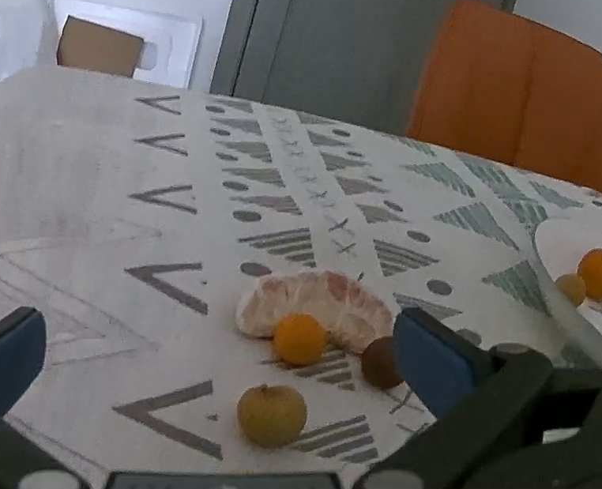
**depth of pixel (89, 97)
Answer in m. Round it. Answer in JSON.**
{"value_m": 0.47}

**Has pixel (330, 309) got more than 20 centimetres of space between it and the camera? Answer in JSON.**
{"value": true}

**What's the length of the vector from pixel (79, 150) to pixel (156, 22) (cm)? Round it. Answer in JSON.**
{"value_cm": 138}

